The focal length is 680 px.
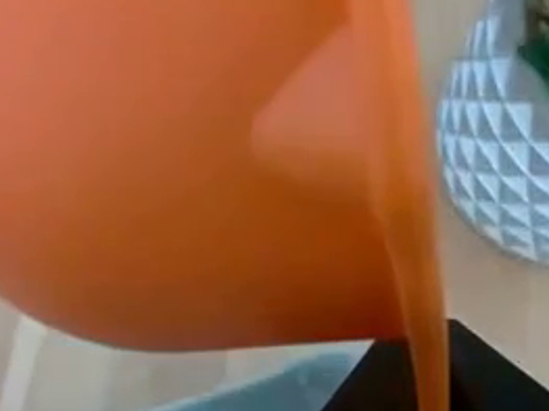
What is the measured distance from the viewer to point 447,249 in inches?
12.94

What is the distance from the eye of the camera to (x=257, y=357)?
312mm

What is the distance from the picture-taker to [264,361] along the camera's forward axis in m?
0.310

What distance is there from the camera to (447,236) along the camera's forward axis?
33.1 centimetres

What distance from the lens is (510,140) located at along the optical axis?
24.4cm

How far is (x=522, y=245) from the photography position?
30.0 cm

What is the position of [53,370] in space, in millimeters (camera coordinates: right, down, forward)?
(-96, 73, 308)

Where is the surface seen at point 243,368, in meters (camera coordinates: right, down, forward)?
(-0.013, 0.074, 0.310)

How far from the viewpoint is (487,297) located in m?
0.321

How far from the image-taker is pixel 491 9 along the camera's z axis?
0.794 feet

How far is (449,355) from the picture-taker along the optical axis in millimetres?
88

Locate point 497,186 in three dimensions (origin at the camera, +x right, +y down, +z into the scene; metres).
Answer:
(0.093, -0.008, 0.272)
